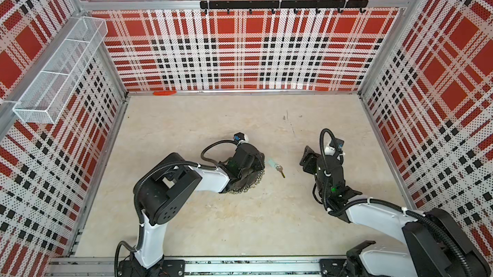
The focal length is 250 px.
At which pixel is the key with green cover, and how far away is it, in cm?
(278, 167), 97.9 cm
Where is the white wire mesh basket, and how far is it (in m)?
(40, 101), 0.700 m
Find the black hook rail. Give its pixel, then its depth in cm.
(339, 4), 89.8 cm
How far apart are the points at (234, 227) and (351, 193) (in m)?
0.392
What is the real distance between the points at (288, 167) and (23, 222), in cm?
85.2
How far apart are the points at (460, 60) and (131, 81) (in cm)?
126.8
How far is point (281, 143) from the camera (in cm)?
106.1
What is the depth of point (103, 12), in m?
0.966
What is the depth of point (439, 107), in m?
0.820
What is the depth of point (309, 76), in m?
1.245
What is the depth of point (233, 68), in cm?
120.3
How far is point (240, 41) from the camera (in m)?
1.085
